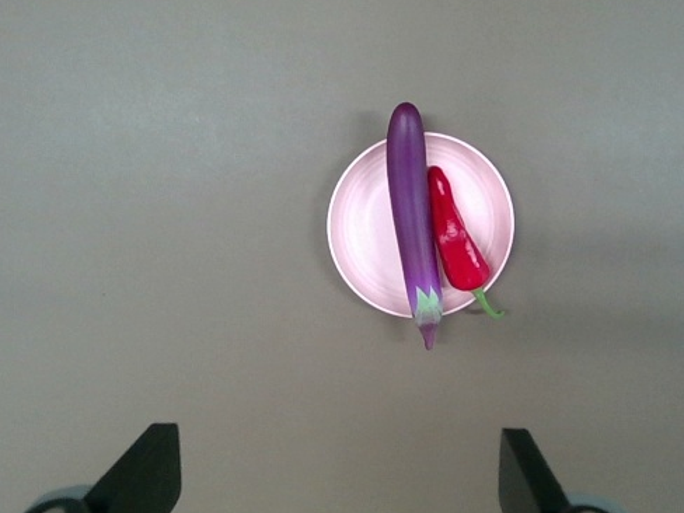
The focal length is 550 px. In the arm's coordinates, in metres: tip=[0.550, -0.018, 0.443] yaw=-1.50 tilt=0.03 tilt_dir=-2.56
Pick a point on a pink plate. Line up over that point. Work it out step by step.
Pink plate: at (359, 220)
Spot straight below the gripper: (359, 266)
Offset right in the image ≈ 0.001 m
Offset up in the image ≈ 0.050 m
Image right, in the arm's axes = (cos(yaw), sin(yaw)) = (cos(-1.50), sin(-1.50)) = (0.071, -0.997)
Image up, in the arm's axes = (-sin(yaw), cos(yaw)) = (0.997, 0.071)
Move = offset right · image right + offset up · image up = 0.001 · (0.071, -0.997) + 0.050 · (0.997, 0.071) = (0.050, 0.003) m
New position = tip + move = (0.550, -0.018) + (0.050, 0.003) = (0.600, -0.015) m
Distance to move = √(0.050² + 0.003²) = 0.050 m
Lined up before moving (within 0.02 m)? 0.050 ≥ 0.02, so no
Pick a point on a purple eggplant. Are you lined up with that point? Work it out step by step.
Purple eggplant: at (405, 142)
Spot straight below the gripper: (359, 266)
Offset right in the image ≈ 0.047 m
Offset up in the image ≈ 0.128 m
Image right, in the arm's axes = (cos(yaw), sin(yaw)) = (cos(-1.50), sin(-1.50)) = (0.071, -0.997)
Image up, in the arm's axes = (-sin(yaw), cos(yaw)) = (0.997, 0.071)
Move = offset right · image right + offset up · image up = 0.047 · (0.071, -0.997) + 0.128 · (0.997, 0.071) = (0.131, -0.038) m
New position = tip + move = (0.550, -0.018) + (0.131, -0.038) = (0.681, -0.056) m
Distance to move = √(0.131² + (-0.038)²) = 0.136 m
Lined up (within 0.02 m)? 0.136 ≥ 0.02, so no
